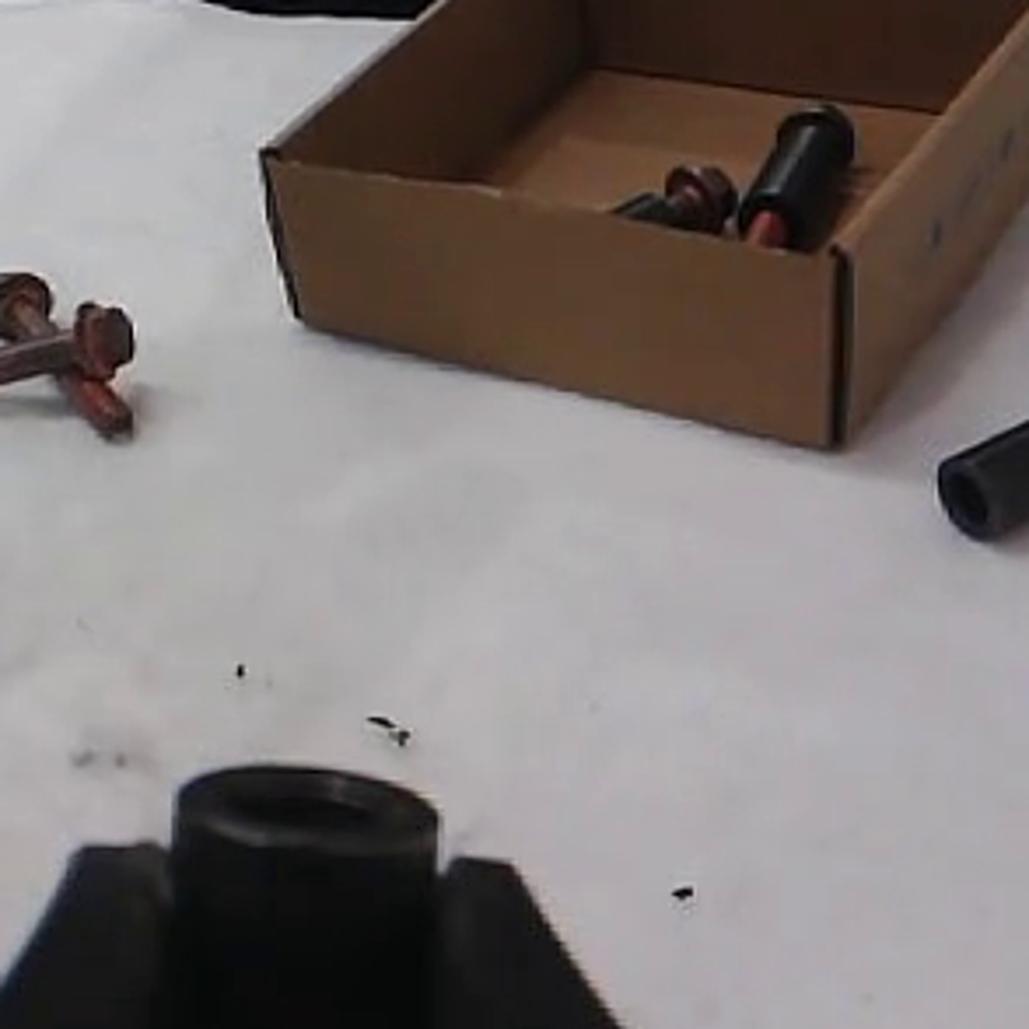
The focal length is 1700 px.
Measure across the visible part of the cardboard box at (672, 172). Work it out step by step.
Actual span ≈ 17.9 cm
Edge pixels: (283, 138), (1018, 203)
Span in the image = √((1018 − 283)² + (203 − 138)²) = 738 px
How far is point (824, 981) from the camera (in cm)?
27.1
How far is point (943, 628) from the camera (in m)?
0.325
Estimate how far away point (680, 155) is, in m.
0.474
